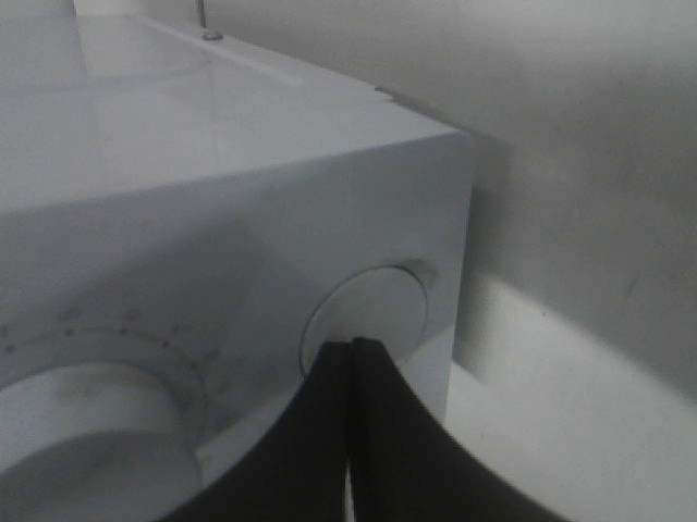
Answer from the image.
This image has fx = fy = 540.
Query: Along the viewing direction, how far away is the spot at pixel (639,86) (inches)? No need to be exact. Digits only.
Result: 4
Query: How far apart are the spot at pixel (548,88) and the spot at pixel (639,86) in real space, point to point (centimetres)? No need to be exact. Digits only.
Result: 2
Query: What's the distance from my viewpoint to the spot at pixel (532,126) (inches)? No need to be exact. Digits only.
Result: 5
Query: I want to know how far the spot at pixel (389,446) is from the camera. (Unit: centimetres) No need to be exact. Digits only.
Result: 8
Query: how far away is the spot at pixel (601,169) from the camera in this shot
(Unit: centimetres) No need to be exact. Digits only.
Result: 10
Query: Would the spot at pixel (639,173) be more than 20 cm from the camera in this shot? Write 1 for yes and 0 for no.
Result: 0
